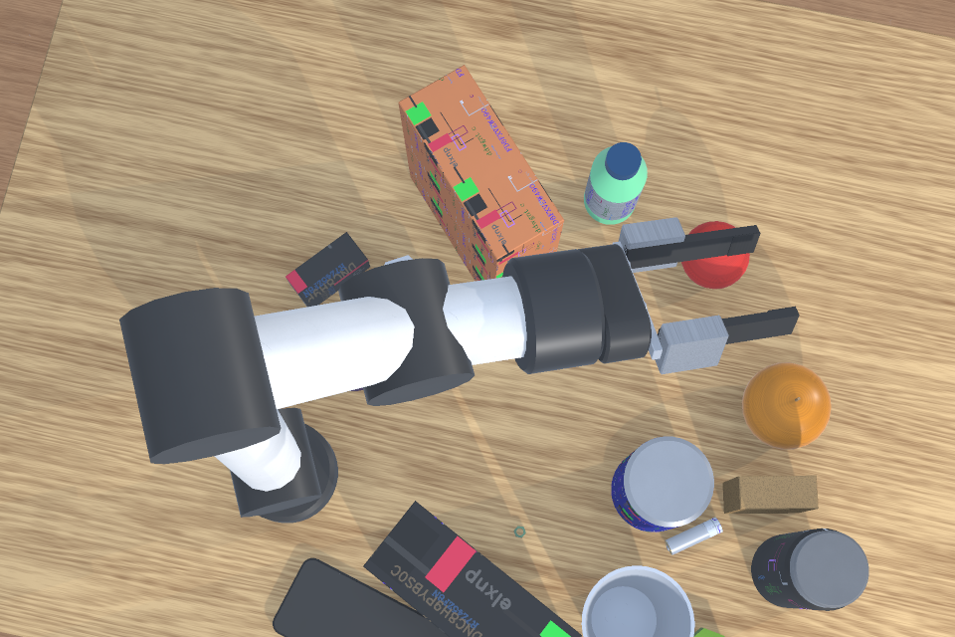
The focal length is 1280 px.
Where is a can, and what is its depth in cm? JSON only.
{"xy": [663, 485], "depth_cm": 104.2}
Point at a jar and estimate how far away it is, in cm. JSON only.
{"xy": [811, 569], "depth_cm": 98.9}
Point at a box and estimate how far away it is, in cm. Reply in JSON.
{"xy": [458, 583], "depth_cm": 93.2}
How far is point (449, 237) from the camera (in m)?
1.188
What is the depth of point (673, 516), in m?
1.037
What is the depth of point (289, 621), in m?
1.119
